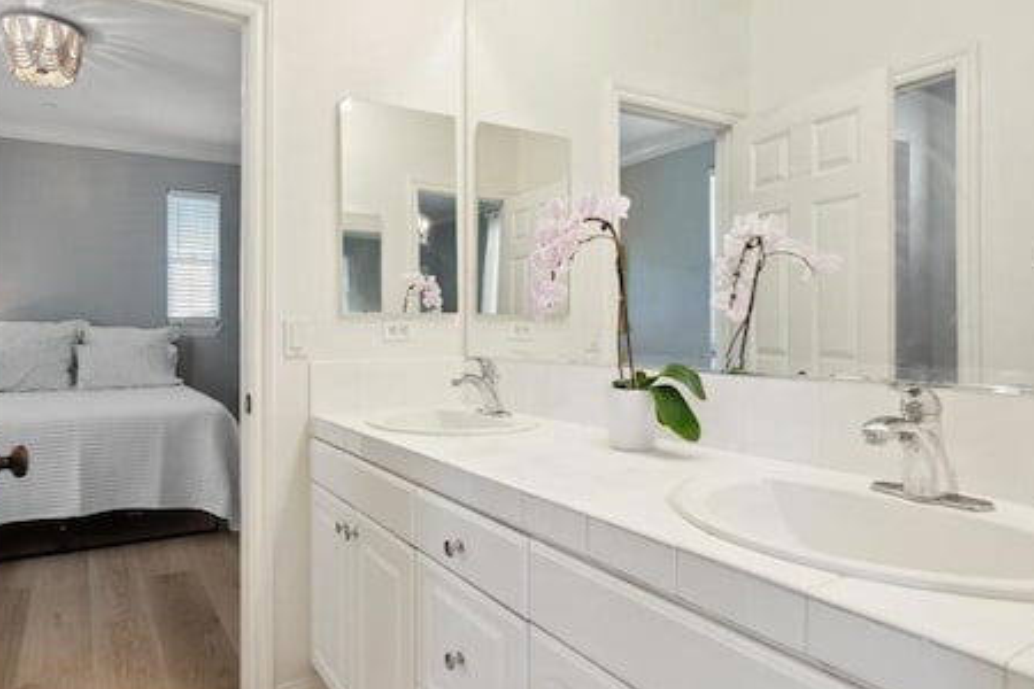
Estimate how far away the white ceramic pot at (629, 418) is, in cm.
141.1
